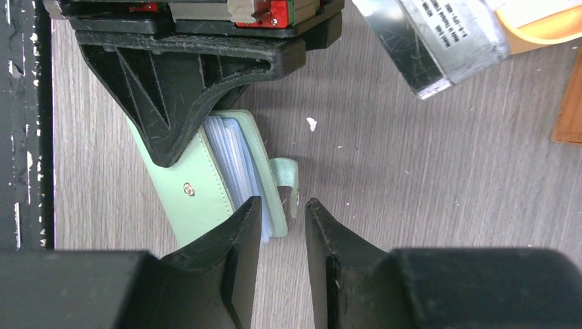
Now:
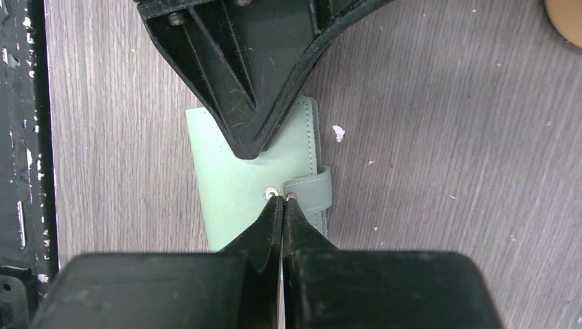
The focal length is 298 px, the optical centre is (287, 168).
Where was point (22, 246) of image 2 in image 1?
[18, 248]
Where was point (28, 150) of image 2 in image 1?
[28, 153]
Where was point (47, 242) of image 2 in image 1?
[43, 241]
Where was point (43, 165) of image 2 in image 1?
[43, 166]
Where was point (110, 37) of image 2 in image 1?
hidden
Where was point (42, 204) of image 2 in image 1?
[40, 204]
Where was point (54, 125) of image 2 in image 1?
[56, 128]
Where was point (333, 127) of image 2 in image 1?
[307, 119]
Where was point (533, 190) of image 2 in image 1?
[467, 163]
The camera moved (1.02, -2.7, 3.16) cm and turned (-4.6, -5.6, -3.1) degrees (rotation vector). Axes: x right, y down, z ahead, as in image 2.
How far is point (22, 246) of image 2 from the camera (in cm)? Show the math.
In image 1: (18, 248)
Lens distortion: small
Corrected for the turn = (18, 248) rotated by (4.6, 5.6, 3.1) degrees = (67, 205)
Disparity in x = 67 - 22 = 45 px
Pixels from centre = 67 - 287 = -220 px
Depth = (focal length · move right - pixels from centre · move ahead) / disparity = (298 · 1.02 - (-220) · 3.16) / 45 = (303.96 - (-695.2)) / 45 = 999.16 / 45 = 22.2 cm
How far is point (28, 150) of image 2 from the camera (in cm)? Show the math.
In image 1: (28, 153)
Lens distortion: small
Corrected for the turn = (28, 153) rotated by (4.6, 5.6, 3.1) degrees = (75, 119)
Disparity in x = 75 - 28 = 47 px
Pixels from centre = 75 - 287 = -212 px
Depth = (focal length · move right - pixels from centre · move ahead) / disparity = (298 · 1.02 - (-212) · 3.16) / 47 = (303.96 - (-669.92)) / 47 = 973.88 / 47 = 20.7 cm
